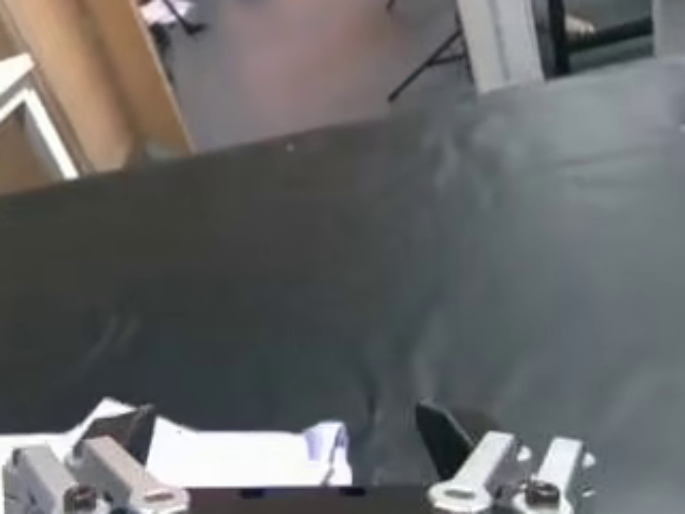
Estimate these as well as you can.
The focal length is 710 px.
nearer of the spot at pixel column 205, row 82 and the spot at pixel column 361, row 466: The spot at pixel column 361, row 466
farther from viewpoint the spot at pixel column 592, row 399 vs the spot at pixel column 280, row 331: The spot at pixel column 280, row 331
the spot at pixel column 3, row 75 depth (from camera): 121.1 centimeters
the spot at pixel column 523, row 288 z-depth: 38.9 centimeters
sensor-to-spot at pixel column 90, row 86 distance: 234.5 centimeters
